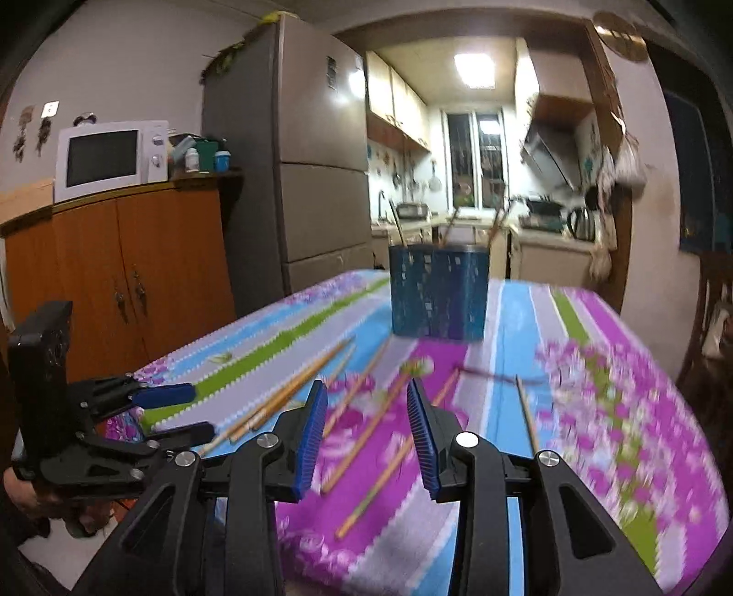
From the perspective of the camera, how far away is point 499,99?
230.9 cm

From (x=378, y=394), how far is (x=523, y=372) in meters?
0.182

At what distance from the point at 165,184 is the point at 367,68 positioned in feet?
5.689

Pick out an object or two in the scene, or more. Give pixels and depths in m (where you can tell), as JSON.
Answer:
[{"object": "holder", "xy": [437, 293], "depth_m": 0.384}, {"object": "wooden cabinet", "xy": [138, 274], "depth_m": 0.655}, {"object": "microwave", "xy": [110, 158]}, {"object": "fridge", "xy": [292, 174], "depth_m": 0.858}, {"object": "chair", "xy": [716, 270]}]

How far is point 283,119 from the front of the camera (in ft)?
2.490

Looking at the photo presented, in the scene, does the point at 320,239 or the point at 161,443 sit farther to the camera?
the point at 320,239

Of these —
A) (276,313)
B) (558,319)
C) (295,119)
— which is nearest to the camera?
(558,319)

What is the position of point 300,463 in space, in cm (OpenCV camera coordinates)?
(-1.8, 4.3, 7.1)

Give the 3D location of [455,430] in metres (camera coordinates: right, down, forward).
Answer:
(0.029, 0.039, 0.083)

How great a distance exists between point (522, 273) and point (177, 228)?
1.652m

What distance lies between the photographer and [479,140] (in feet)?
9.244

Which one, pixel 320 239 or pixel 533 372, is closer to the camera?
pixel 533 372

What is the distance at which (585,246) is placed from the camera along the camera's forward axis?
1.176m

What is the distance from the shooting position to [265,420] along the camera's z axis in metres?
0.257

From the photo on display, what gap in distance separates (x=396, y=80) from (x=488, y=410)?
9.097ft

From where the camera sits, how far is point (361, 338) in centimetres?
43.5

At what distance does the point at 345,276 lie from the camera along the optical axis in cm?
84.9

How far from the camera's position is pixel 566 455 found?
0.570 feet
